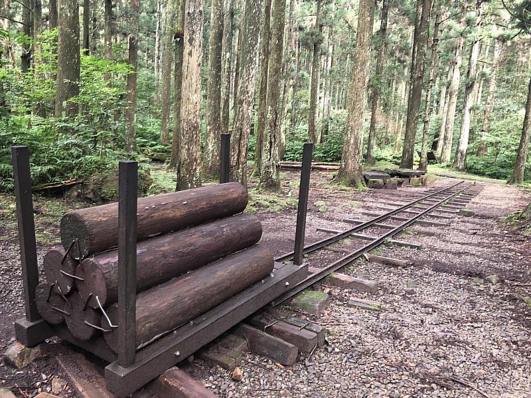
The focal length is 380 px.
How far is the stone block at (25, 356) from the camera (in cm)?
299.8
